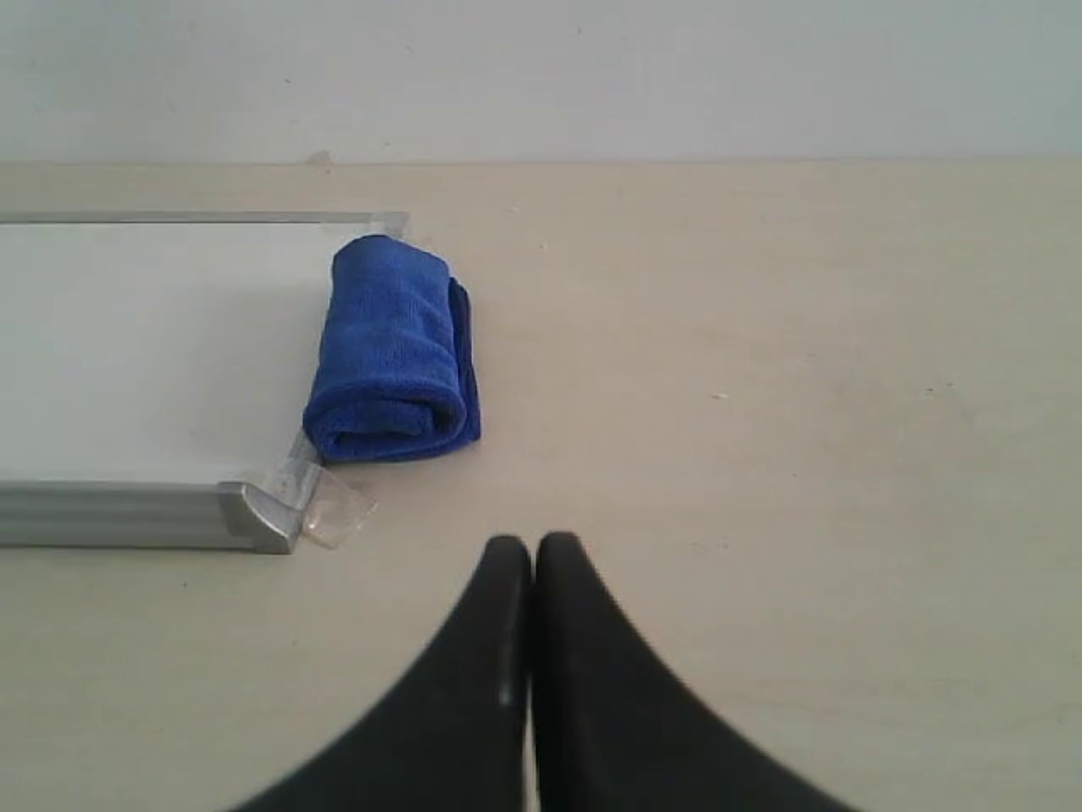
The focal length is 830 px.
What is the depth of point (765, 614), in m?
0.317
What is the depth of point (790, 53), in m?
0.609
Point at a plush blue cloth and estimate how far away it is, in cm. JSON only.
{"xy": [396, 384], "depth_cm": 36.8}
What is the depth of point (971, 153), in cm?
64.8
